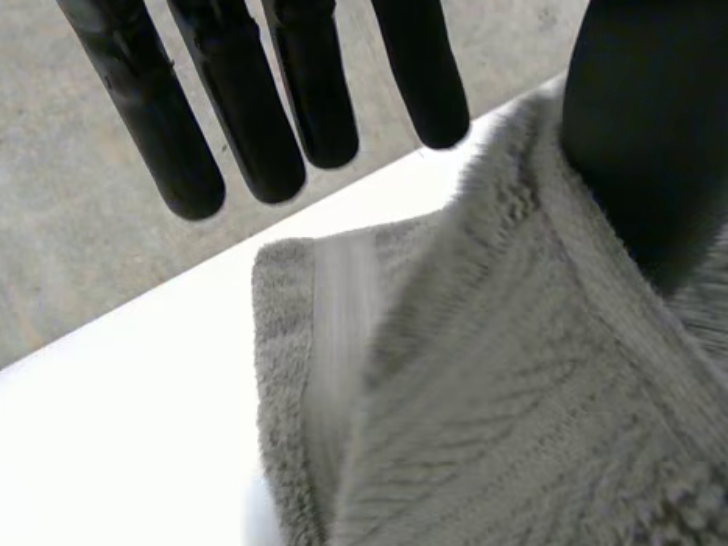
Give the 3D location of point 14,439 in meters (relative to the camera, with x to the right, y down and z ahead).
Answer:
(-0.261, 0.124, 0.472)

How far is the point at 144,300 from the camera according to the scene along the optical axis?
65.4 centimetres

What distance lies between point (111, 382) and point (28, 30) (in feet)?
1.190

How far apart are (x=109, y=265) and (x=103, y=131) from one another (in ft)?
0.464

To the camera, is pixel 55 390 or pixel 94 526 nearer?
pixel 94 526

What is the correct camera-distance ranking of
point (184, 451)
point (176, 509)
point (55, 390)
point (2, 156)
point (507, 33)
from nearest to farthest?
point (176, 509)
point (184, 451)
point (55, 390)
point (2, 156)
point (507, 33)

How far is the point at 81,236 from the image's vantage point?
651 millimetres

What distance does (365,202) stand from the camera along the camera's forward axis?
650 mm

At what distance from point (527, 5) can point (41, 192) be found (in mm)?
588

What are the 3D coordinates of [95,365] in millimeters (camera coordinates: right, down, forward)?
(-234, 81, 548)

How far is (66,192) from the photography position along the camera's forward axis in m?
0.638

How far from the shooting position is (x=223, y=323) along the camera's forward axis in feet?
1.685

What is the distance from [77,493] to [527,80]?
2.102 ft

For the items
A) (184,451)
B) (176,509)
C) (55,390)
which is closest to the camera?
(176,509)

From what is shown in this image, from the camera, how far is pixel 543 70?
0.742 m

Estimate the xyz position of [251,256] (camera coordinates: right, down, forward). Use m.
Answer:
(-0.116, -0.018, 0.643)

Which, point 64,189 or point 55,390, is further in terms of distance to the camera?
point 64,189

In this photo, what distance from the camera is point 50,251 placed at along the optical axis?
647mm

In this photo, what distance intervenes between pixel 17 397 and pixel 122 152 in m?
0.257

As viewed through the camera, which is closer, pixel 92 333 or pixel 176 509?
pixel 176 509

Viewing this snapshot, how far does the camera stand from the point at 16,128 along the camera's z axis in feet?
2.013

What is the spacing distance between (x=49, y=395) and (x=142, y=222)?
0.688ft

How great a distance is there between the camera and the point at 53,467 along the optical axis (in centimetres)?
40.5
